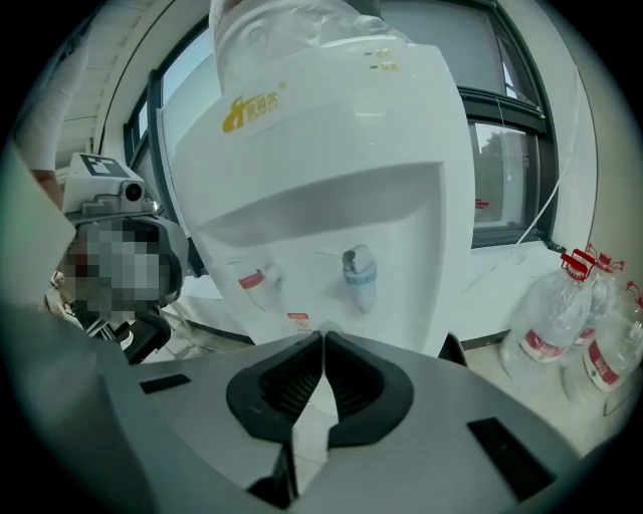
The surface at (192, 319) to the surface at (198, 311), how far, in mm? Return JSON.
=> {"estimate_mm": 212}
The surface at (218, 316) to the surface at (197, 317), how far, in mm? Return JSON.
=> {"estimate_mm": 323}
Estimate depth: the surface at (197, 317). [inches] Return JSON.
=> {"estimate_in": 37.1}
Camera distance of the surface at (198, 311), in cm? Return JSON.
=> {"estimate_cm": 90.8}
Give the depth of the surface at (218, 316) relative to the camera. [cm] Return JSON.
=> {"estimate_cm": 84.8}
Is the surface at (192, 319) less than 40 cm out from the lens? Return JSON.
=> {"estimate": false}
